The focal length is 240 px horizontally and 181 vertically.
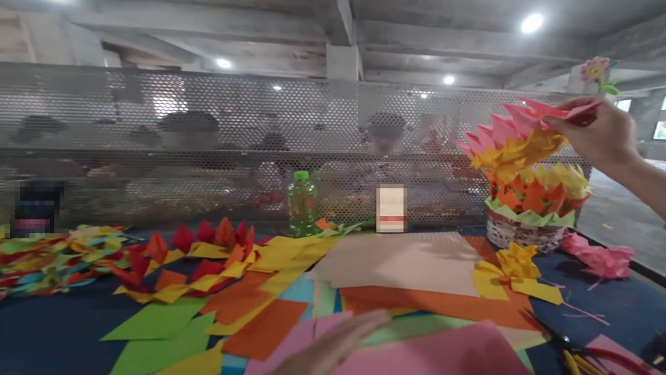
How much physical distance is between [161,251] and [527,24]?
16.570 ft

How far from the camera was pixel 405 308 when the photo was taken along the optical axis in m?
0.37

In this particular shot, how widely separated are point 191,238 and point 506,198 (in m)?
0.66

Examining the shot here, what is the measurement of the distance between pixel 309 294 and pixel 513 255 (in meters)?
0.38

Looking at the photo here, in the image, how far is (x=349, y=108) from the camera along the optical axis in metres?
4.39

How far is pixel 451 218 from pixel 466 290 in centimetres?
33.4

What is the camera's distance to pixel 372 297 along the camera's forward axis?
406mm

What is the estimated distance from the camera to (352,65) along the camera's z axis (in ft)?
12.65

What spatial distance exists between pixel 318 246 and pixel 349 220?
14.1 cm

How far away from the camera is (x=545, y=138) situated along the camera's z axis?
0.27 meters

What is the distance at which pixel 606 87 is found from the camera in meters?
0.41

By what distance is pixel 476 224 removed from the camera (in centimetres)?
63.9

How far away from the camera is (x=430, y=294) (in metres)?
0.39

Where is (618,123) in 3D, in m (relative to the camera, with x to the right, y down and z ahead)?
(0.314, -0.091, 0.183)

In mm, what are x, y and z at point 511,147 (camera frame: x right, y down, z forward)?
(260, -75, 296)

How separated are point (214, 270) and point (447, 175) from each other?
1301mm

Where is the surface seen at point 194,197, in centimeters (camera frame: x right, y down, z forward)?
(-41.7, 3.2, 96.4)

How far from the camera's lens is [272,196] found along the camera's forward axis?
34.35 inches

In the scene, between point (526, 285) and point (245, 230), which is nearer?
point (526, 285)
